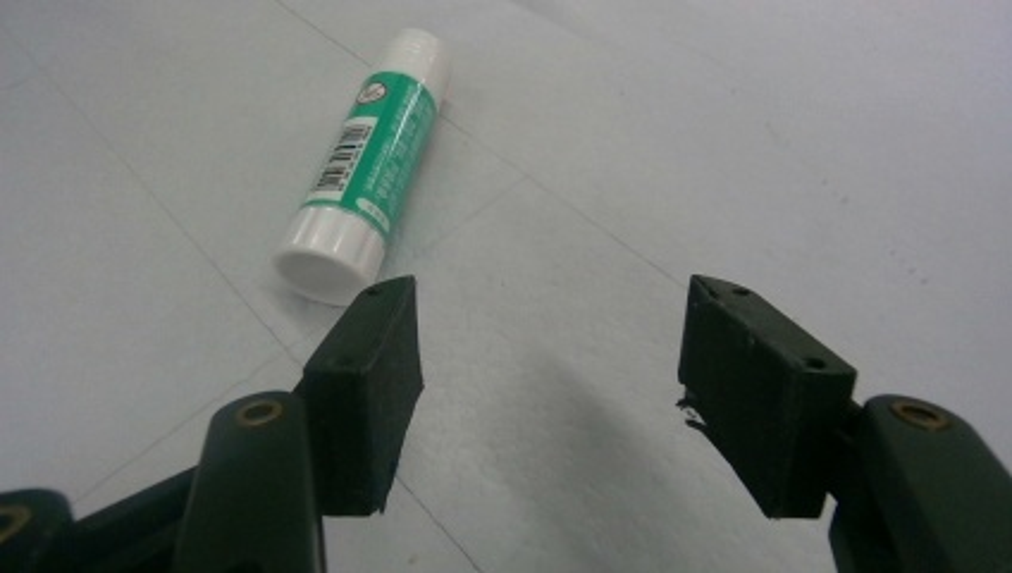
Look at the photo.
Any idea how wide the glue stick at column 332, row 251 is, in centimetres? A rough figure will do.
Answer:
about 2 centimetres
